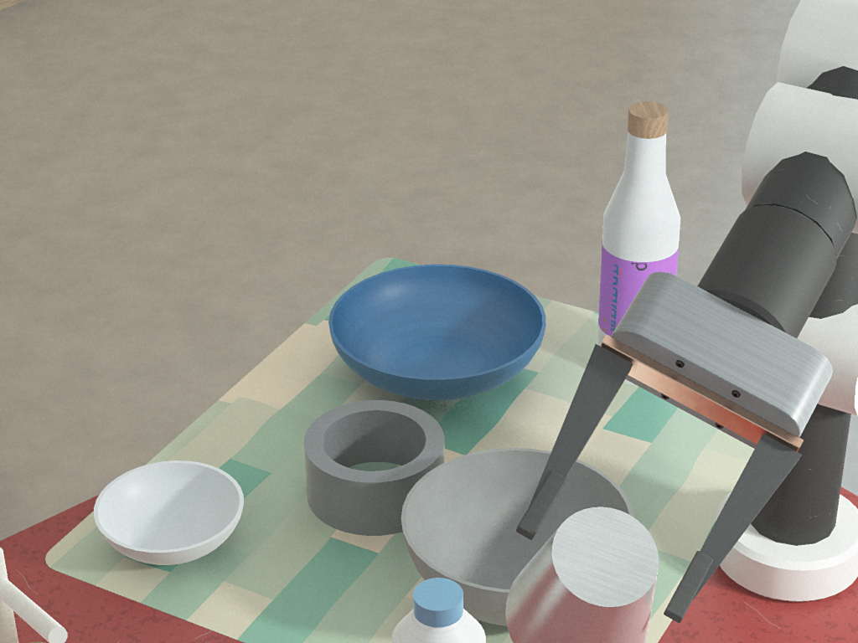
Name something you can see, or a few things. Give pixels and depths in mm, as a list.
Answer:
- bowl [169,511]: 1339 mm

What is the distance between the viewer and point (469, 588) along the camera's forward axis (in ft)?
3.86

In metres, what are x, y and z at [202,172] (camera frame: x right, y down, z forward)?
(-0.397, -0.262, 3.206)

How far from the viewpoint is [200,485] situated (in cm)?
134.3

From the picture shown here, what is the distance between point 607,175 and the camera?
318.3 cm

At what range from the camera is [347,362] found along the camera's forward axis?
56.89 inches

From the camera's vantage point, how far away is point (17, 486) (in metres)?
2.44

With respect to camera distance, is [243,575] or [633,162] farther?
[633,162]

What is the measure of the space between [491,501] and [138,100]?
2.29m

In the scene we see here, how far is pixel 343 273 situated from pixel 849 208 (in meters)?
1.89

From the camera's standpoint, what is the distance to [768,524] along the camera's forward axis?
4.110ft

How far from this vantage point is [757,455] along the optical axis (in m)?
0.98

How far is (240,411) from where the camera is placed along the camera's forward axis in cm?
145.4

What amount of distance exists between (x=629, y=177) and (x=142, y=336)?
58.23 inches

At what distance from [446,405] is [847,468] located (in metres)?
1.15

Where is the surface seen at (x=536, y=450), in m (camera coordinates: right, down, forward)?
(0.076, 0.092, 1.299)

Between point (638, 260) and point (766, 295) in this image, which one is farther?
point (638, 260)

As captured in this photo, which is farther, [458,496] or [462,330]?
[462,330]
